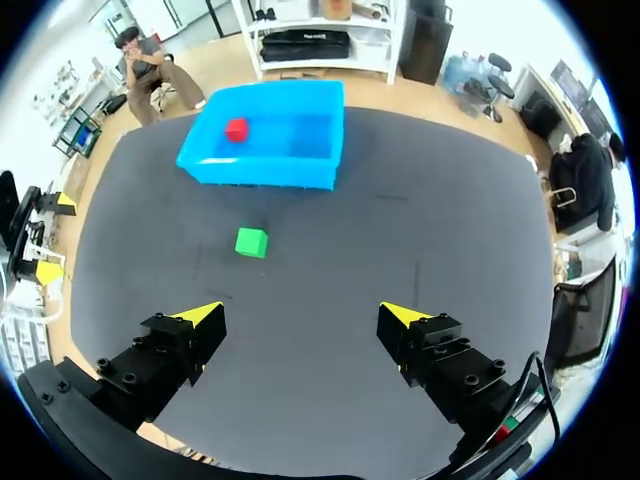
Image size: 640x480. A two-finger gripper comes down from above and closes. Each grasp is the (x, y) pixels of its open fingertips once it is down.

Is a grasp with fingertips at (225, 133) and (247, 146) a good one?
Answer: No

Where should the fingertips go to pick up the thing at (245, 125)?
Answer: [[235, 147], [251, 122]]

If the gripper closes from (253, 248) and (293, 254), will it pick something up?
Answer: No

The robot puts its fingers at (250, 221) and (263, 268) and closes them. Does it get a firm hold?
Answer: Yes

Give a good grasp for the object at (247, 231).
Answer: [[250, 265], [259, 225]]

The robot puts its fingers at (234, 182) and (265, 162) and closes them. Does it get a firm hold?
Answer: No

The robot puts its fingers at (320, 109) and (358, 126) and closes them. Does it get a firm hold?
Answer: No

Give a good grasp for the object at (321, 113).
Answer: [[321, 126], [354, 132]]

